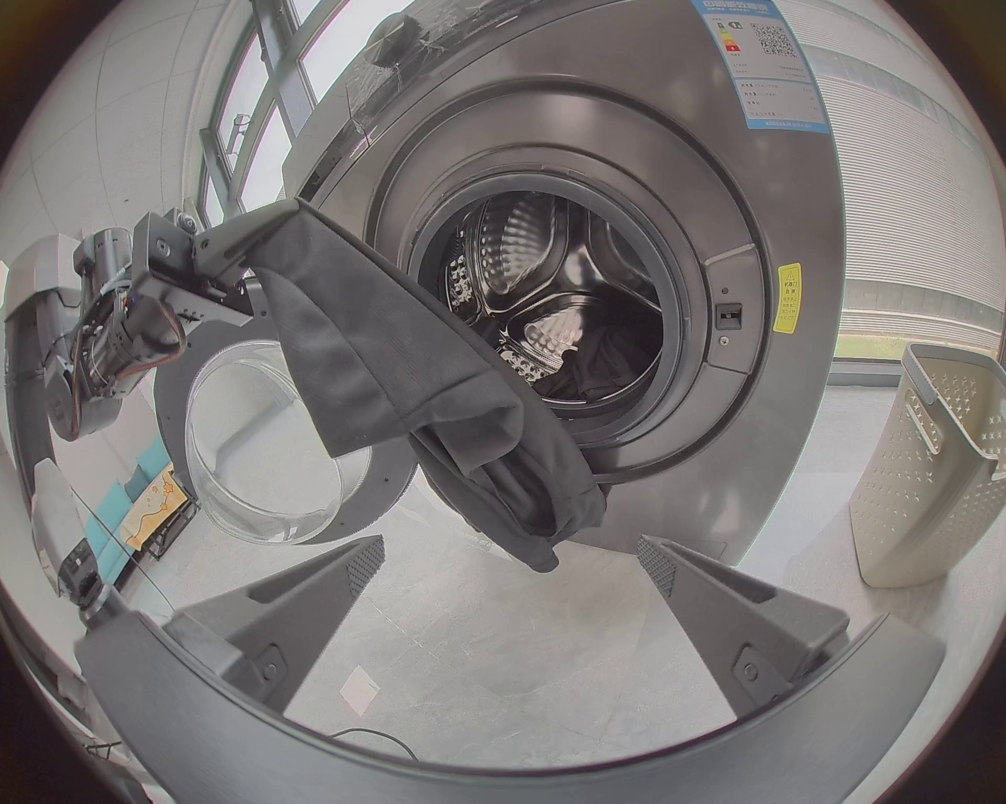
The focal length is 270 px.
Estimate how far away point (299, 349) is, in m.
0.117
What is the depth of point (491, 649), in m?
0.400
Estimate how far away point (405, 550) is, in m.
0.657
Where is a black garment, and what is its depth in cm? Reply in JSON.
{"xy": [609, 358], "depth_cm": 37.6}
